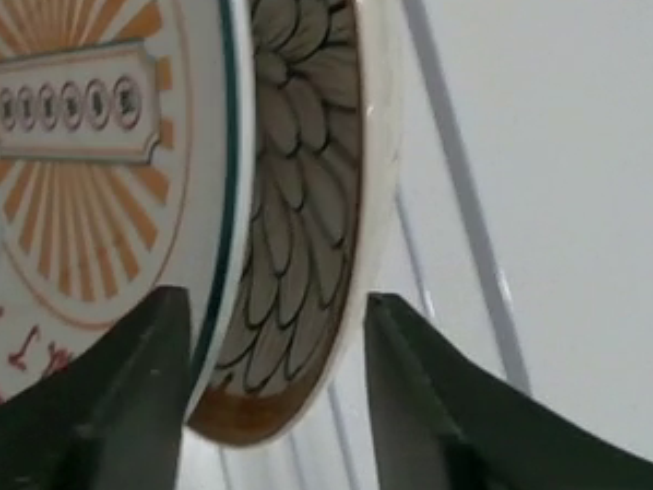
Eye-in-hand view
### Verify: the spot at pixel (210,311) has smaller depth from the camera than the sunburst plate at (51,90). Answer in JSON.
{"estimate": true}

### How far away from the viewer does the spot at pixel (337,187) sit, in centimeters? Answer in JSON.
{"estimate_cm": 15.9}

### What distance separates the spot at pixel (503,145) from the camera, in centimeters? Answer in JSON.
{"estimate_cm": 44.5}

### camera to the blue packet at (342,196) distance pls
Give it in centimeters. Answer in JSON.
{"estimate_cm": null}

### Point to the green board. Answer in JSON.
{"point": null}

